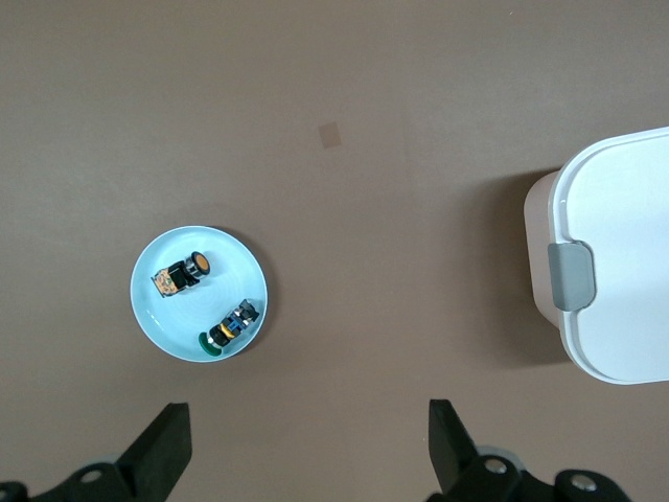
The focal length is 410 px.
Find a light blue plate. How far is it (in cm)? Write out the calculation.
Position in the image: (172, 321)
Opposite edges: (131, 294), (267, 294)
Apparent span = 267 - 131 = 136 px
Actual span ~ 18.4 cm
Depth = focal length * actual span / apparent span = 410 * 18.4 / 136 = 55.5 cm
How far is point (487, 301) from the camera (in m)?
0.534
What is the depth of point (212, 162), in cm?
53.1
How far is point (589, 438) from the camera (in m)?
0.549
